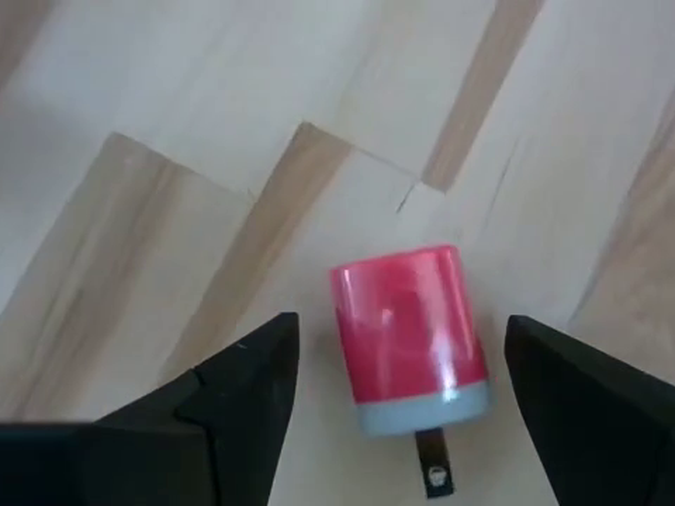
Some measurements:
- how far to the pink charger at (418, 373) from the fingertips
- 0.5 inches
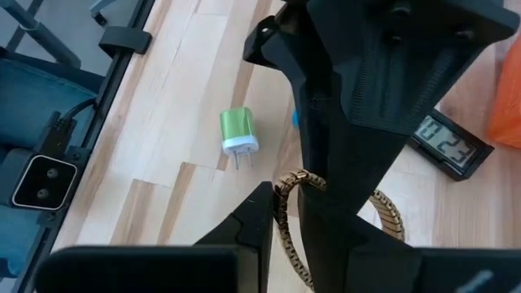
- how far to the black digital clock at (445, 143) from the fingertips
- 6.9 inches
